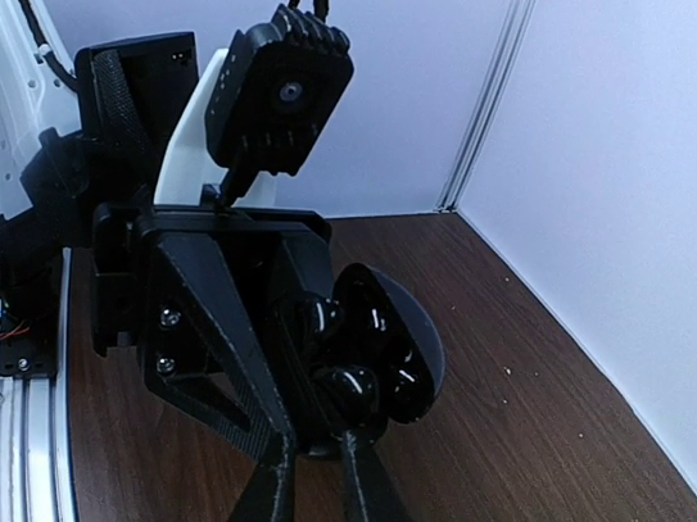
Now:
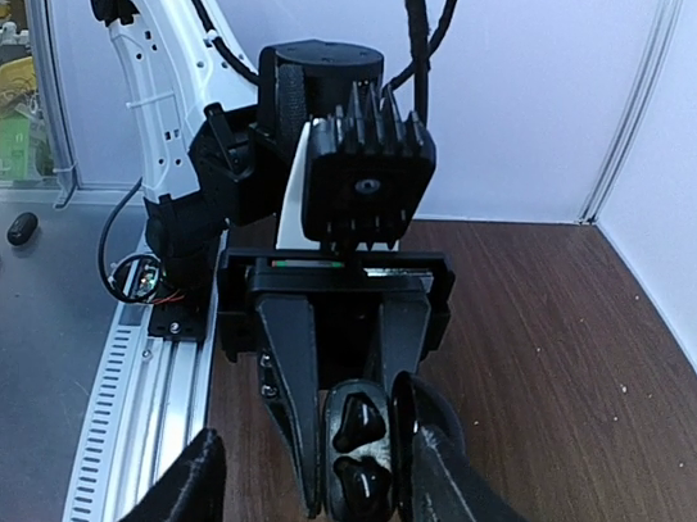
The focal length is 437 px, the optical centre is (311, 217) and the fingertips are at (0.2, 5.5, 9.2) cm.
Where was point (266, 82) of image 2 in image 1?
[84, 83]
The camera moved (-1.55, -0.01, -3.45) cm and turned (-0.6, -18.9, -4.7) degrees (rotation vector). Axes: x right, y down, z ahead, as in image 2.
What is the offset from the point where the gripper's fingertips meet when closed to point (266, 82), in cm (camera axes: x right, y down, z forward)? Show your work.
In image 1: (84, 83)
Lens distortion: too large to triangulate
Depth by eye ≈ 23.8 cm
Right of the camera ≈ -2.6 cm
Down from the camera ≈ -7.7 cm
From the fingertips = (right, down, depth) − fingertips = (-2.6, -7.7, 23.8) − (0.2, 5.5, 9.2) = (-2.8, -13.2, 14.6) cm
Between the fingers? no
